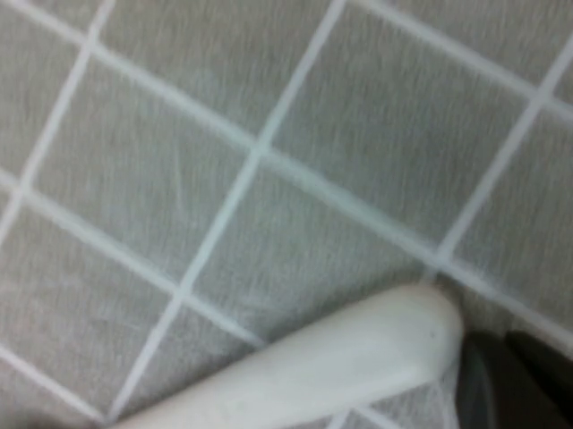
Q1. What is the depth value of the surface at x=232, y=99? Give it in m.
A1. 0.129 meters.

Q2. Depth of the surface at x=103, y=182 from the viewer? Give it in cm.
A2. 13.4 centimeters.

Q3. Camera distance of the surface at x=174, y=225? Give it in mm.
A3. 133 millimeters.

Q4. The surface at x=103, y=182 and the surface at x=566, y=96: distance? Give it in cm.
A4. 10.8 centimeters.

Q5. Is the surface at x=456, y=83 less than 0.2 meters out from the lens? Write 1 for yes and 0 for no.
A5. 1

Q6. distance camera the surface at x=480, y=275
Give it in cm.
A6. 12.4 centimeters.

